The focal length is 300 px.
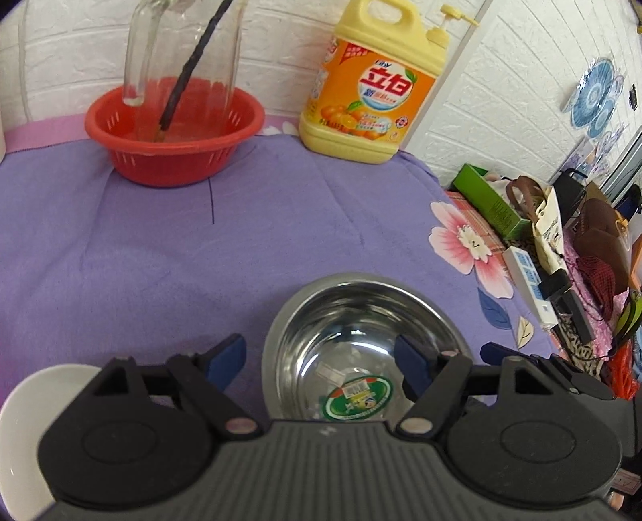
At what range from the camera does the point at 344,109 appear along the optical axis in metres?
0.326

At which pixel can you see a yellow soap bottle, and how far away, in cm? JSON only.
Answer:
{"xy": [372, 83], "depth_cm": 30.3}

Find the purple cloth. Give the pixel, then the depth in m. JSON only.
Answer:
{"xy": [160, 249], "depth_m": 0.203}

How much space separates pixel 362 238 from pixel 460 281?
11.9cm

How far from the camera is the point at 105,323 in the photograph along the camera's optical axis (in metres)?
0.151

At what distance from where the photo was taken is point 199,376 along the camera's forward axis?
0.079 m

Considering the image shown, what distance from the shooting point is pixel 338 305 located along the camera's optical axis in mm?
187

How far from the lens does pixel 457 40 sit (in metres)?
0.377

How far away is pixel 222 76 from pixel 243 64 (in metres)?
0.144

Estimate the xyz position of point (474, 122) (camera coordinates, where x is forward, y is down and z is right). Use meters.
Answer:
(0.562, -0.324, 0.321)

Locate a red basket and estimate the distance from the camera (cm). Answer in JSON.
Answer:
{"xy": [173, 132], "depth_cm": 23.1}

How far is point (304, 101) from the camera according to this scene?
1.309 feet

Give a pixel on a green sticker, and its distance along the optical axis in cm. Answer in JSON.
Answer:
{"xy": [356, 396], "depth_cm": 19.0}

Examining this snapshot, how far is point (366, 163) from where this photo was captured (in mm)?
409

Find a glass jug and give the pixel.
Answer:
(180, 60)

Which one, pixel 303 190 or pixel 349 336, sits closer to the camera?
pixel 349 336

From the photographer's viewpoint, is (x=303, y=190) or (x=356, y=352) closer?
(x=356, y=352)

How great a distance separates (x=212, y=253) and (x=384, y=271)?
0.153 metres

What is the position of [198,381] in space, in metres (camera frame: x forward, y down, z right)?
(0.076, 0.033, -0.039)

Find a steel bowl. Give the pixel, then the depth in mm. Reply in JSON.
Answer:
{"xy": [361, 348], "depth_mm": 211}

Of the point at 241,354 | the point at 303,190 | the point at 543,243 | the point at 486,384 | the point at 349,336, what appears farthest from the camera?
the point at 543,243

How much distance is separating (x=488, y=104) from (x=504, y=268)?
362mm

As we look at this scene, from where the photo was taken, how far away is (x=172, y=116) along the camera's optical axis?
22.3 cm
